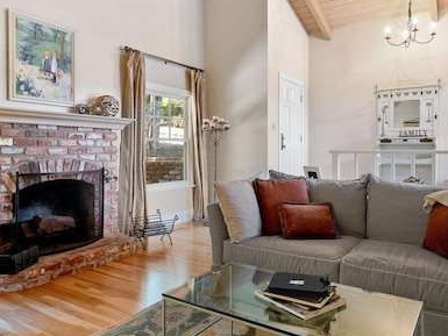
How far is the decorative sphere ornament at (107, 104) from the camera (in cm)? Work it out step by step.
Endpoints: (91, 106), (119, 106)
Real size ≈ 31.1 cm
Size in pixels = 119 - 91 = 28 px
Focal length ≈ 370 px
Depth = focal length · real size / size in pixels = 370 · 31.1 / 28 = 411.0 cm
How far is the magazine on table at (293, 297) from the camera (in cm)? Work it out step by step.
Endpoints: (261, 292), (335, 292)
Real size ≈ 32.2 cm
Size in pixels = 335 - 261 = 74 px
Depth = focal length · real size / size in pixels = 370 · 32.2 / 74 = 161.0 cm
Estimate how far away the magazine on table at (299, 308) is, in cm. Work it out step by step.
Endpoints: (257, 297), (344, 299)
Real size ≈ 37.5 cm
Size in pixels = √((344 - 257)² + (299 - 297)²) = 87 px
Depth = focal length · real size / size in pixels = 370 · 37.5 / 87 = 159.5 cm
